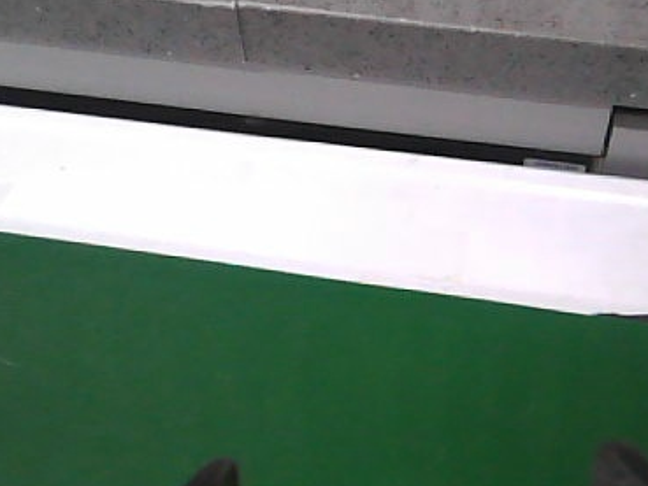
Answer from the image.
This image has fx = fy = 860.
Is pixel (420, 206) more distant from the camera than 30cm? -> Yes.
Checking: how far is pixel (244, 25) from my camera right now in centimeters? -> 51.4cm.
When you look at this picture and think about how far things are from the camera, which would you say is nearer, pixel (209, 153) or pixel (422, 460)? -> Pixel (422, 460).
